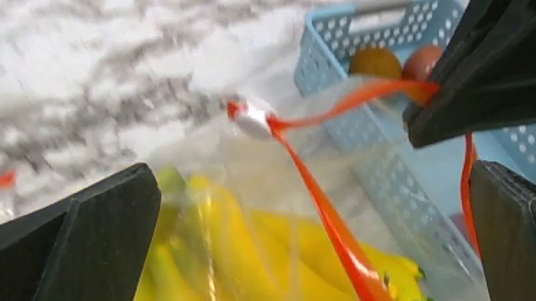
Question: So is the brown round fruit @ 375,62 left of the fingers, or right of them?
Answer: right

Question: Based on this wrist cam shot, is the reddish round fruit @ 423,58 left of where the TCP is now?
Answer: no

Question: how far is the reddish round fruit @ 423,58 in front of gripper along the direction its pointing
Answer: 32.6 centimeters

